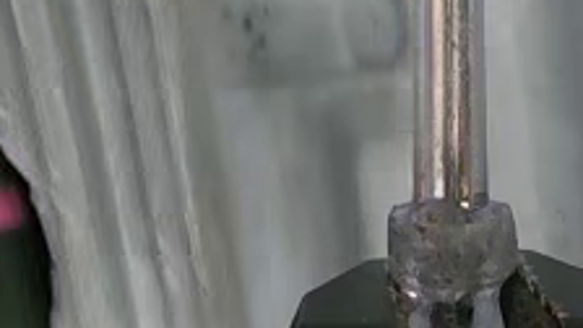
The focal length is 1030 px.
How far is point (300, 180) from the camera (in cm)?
13.3
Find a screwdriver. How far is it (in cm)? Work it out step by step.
Position in the image: (448, 238)
Opposite edges: (393, 213), (508, 211)
Apparent span = √((508 - 393)² + (213 - 211)²) = 115 px
Actual span ≈ 1.0 cm
Depth = focal length × actual span / apparent span = 1030 × 1.0 / 115 = 9.0 cm
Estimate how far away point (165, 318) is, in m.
0.13
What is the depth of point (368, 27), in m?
0.13
